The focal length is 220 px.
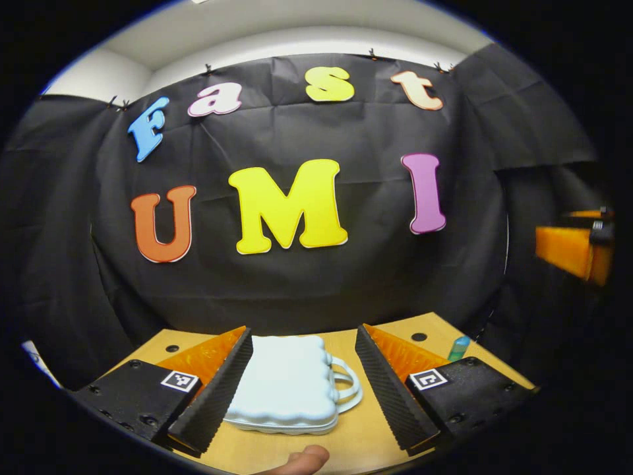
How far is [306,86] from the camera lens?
57.4 cm

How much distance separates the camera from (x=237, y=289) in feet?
1.95

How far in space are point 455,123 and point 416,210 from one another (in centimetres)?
49.7

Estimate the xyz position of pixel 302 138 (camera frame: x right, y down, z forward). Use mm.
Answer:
(-42, -351, 589)

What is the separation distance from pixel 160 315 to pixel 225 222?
1.627ft

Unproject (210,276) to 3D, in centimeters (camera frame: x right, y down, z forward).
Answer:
(-33.2, 14.0, 58.8)

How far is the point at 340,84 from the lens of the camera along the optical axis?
58.0cm

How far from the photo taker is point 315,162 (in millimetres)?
595

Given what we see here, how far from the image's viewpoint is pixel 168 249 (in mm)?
572

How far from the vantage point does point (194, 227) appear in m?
0.58

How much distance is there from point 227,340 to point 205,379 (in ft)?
0.16

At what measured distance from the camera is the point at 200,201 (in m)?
0.58

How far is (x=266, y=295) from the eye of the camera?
0.60 m

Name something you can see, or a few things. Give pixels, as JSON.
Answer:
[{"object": "closed pale suitcase", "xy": [285, 386]}, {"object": "tabletop", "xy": [362, 435]}]

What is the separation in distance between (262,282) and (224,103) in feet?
2.37

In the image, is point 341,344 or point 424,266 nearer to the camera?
point 341,344
